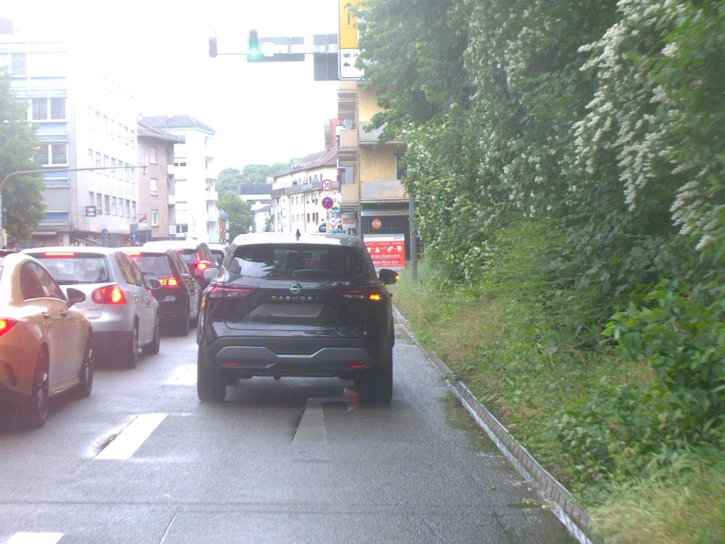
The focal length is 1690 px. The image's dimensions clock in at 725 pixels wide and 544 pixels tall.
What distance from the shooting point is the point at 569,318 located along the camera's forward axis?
13.8 metres

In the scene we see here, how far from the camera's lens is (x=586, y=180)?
1187cm

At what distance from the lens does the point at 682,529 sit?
7.01 metres

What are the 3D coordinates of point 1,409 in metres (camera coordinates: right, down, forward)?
(-2.76, 1.04, 12.87)

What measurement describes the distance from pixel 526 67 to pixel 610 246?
5.60ft

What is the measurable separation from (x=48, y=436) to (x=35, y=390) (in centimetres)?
39

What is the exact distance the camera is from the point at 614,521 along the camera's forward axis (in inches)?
289

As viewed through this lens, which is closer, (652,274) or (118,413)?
(652,274)

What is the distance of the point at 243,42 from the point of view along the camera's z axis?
164 ft

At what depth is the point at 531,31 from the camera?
13.4 m

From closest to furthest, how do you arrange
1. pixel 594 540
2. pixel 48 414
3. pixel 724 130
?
1. pixel 724 130
2. pixel 594 540
3. pixel 48 414

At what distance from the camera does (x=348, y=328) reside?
14.8 meters

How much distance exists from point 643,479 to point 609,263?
343 cm

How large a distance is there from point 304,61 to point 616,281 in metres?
39.8

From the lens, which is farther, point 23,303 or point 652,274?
point 23,303

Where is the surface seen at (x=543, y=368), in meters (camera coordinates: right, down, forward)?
(1.24, 0.66, 11.62)

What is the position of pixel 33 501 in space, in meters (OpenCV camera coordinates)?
(-1.93, 1.34, 9.93)

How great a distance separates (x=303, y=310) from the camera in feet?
48.7

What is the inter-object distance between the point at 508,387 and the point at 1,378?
421cm

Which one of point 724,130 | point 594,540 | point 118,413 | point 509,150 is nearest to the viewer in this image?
point 724,130

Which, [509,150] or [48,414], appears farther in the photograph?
[509,150]

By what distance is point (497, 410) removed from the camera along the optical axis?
14.4 metres

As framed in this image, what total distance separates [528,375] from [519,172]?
1618 millimetres
